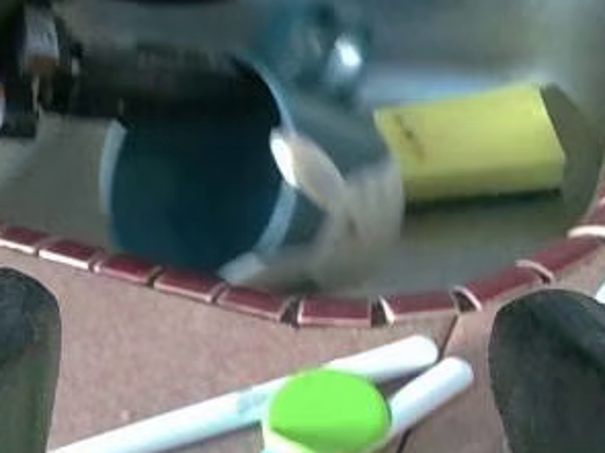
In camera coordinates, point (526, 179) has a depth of 46 cm.
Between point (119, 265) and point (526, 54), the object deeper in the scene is point (526, 54).
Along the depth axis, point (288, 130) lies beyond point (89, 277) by 4 cm.
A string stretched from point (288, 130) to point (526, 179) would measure 23 cm.
